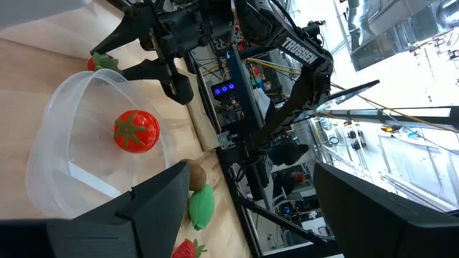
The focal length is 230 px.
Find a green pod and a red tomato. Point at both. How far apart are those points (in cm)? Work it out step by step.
Green pod: pixel (201, 208), depth ≈ 38.7 cm
Red tomato: pixel (136, 137), depth ≈ 26.0 cm
Difference in the image plane ≈ 13.6 cm
Depth difference = 38.7 − 26.0 = 12.7 cm
Distance = √(difference in the image plane² + depth difference²) = √(13.6² + 12.7²) = 18.6 cm
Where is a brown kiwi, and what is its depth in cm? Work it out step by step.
Position in the image: (198, 176)
Edge pixels: (191, 160), (199, 189)
Span in the image = √((199 − 191)² + (189 − 160)²) = 30 px
Physical span ≈ 5.4 cm
Depth = focal length × physical span / span in the image = 230 × 5.4 / 30 = 41.4 cm
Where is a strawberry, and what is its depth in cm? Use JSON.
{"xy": [185, 247], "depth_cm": 32.1}
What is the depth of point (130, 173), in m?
0.295
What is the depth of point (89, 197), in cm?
22.3
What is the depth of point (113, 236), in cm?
4.9
